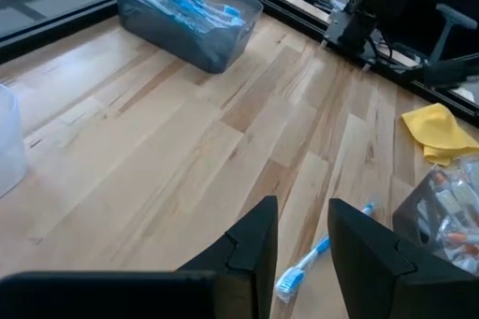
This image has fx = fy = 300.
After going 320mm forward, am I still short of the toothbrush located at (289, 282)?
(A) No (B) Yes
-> (A) No
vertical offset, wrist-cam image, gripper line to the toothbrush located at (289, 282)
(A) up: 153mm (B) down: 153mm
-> (B) down: 153mm
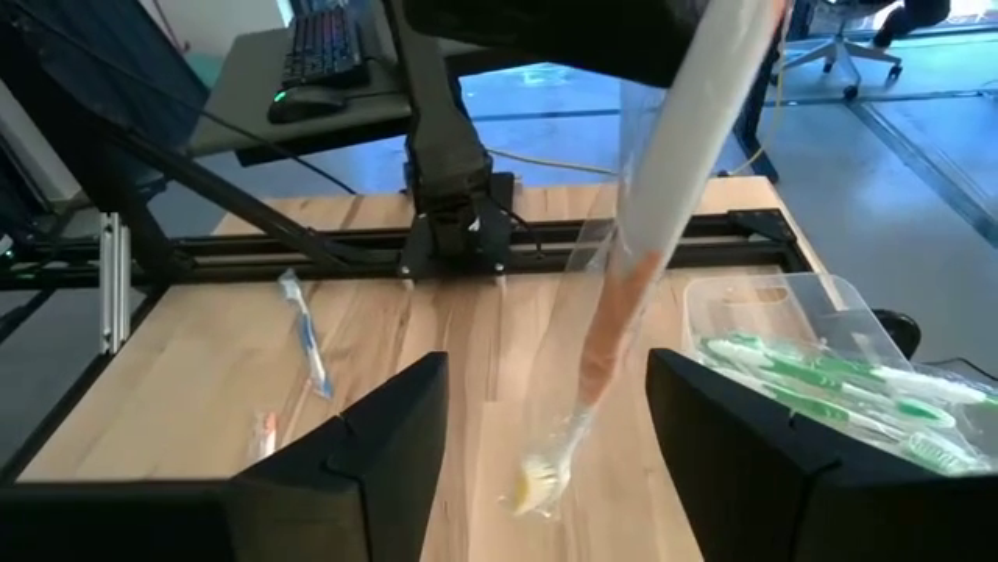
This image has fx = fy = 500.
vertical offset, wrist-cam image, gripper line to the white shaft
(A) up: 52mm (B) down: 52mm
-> (A) up: 52mm
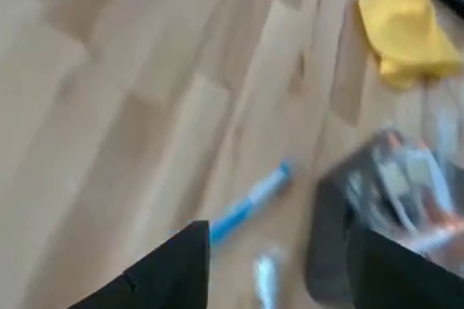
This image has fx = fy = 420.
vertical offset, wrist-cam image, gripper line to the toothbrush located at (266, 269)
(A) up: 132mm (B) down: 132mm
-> (B) down: 132mm
